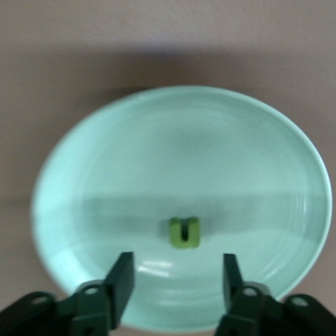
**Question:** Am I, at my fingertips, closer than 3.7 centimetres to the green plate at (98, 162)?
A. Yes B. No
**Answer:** B

